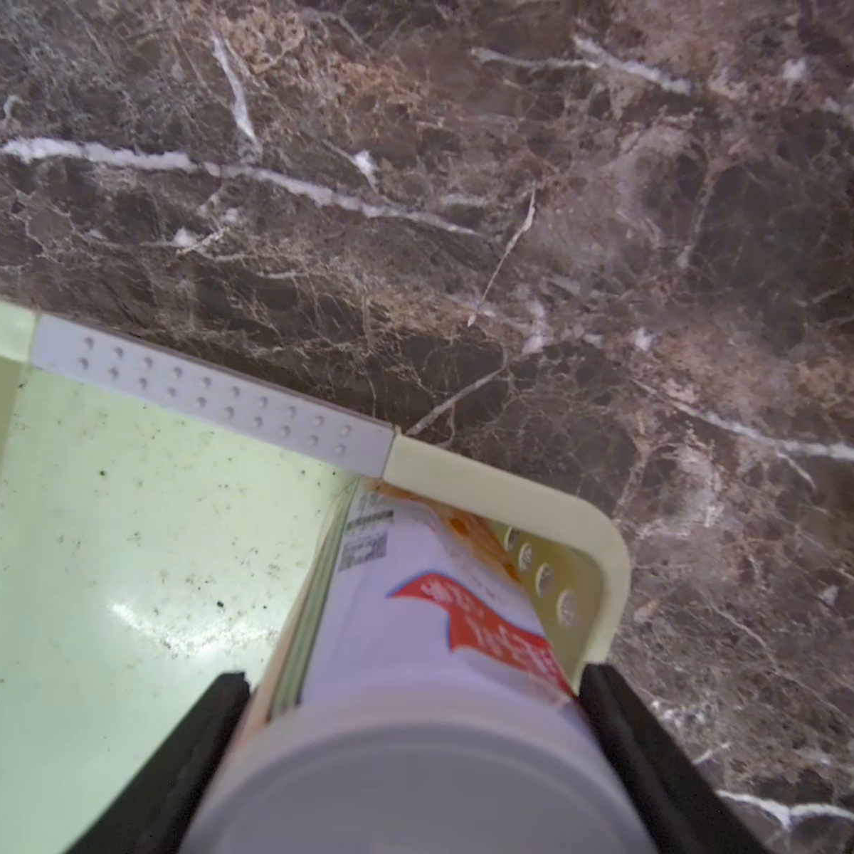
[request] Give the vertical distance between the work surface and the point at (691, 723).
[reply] It's 0.0 centimetres up.
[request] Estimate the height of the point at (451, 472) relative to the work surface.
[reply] Its height is 8.1 centimetres.
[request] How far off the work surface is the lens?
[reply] It's 18.9 centimetres up.
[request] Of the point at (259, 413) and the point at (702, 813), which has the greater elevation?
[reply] It's the point at (702, 813).
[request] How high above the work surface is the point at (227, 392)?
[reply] It's 8.3 centimetres up.
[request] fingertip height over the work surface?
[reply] The drop is 10.3 centimetres.
